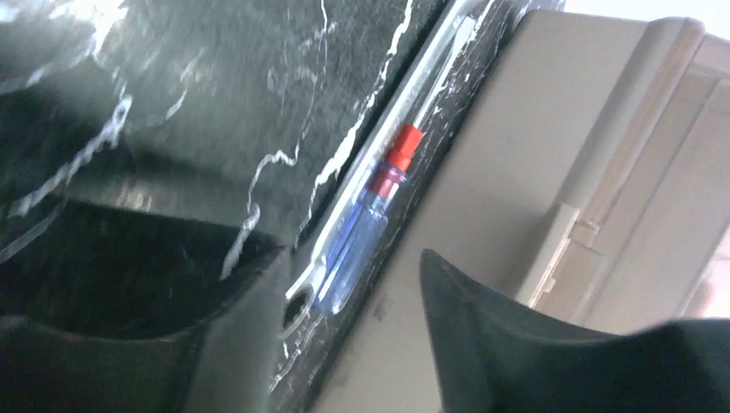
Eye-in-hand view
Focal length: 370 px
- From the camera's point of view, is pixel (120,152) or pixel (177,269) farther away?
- Pixel (177,269)
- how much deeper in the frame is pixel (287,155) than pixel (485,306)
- 0.041m
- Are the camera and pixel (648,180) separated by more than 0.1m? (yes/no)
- Yes
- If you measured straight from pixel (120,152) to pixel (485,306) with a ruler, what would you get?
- 0.085m
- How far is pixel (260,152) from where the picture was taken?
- 0.113m
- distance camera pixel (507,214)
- 0.267m
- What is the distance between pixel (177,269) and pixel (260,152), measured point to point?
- 0.041m
